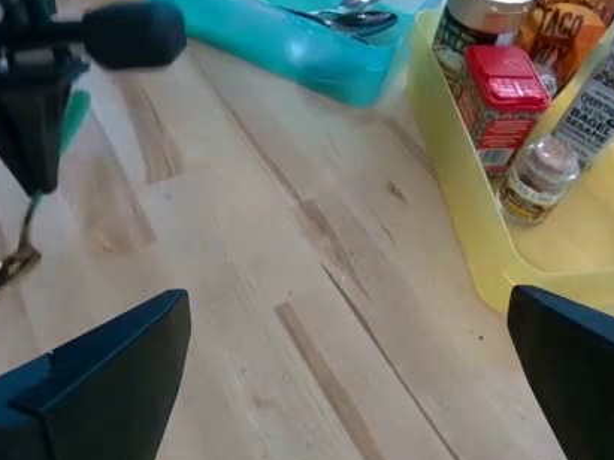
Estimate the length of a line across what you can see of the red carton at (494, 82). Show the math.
True size ≈ 7.5 cm
Opposite edges: (479, 47), (522, 144)
Size in pixels = √((522 - 479)² + (144 - 47)²) = 106 px
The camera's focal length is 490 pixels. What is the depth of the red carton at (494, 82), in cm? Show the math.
Distance from the camera = focal length × true size / size in pixels = 490 × 7.5 / 106 = 34.7 cm
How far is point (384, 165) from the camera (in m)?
0.388
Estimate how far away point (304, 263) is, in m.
0.329
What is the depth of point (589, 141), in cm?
38.4
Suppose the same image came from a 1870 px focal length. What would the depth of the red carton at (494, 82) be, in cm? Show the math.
Distance from the camera = focal length × true size / size in pixels = 1870 × 7.5 / 106 = 132.3 cm
